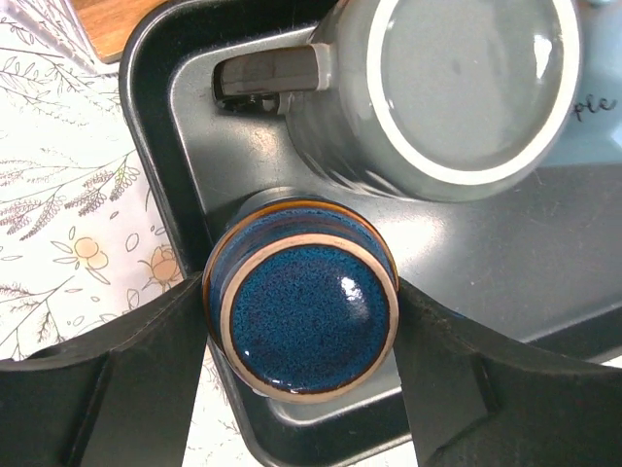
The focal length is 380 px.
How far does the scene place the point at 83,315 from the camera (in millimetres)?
189

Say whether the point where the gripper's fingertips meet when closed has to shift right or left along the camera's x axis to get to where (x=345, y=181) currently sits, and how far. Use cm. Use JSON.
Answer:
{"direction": "right", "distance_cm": 1.9}

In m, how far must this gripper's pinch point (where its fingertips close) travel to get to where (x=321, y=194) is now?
0.07

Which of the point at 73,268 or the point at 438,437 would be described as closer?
the point at 438,437

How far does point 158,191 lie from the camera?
0.532ft

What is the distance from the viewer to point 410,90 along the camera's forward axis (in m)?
0.11

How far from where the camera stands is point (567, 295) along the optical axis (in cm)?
24.2

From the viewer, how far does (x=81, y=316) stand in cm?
18.9

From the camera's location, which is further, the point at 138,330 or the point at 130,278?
the point at 130,278

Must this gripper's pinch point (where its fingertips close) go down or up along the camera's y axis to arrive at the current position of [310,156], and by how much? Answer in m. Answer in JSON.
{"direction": "up", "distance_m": 0.054}

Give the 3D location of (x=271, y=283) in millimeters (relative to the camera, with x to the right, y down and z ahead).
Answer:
(-8, 12, 101)

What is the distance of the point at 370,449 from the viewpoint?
20.9cm

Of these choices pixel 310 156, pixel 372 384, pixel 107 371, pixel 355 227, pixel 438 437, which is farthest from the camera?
pixel 372 384

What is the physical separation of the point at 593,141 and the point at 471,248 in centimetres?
9.3

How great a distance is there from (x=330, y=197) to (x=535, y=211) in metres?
0.13

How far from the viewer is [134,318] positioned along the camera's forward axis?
9.6 cm

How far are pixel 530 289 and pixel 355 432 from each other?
13.9 cm

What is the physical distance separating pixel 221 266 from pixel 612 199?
0.834 feet

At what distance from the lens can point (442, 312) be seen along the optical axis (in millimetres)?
102

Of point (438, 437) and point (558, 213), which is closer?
point (438, 437)

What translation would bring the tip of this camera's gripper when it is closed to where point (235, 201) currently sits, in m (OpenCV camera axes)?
(-0.033, -0.036, 0.043)

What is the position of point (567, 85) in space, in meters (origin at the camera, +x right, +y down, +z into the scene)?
(0.084, -0.048, 0.120)

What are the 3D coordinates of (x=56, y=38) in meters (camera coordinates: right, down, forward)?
(-0.108, -0.087, 0.165)

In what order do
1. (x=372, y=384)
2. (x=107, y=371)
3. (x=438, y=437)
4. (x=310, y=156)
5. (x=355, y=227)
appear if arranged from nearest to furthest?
1. (x=107, y=371)
2. (x=438, y=437)
3. (x=355, y=227)
4. (x=310, y=156)
5. (x=372, y=384)

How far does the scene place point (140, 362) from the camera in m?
0.08

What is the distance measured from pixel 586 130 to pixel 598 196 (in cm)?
12.3

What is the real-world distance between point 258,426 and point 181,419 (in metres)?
0.10
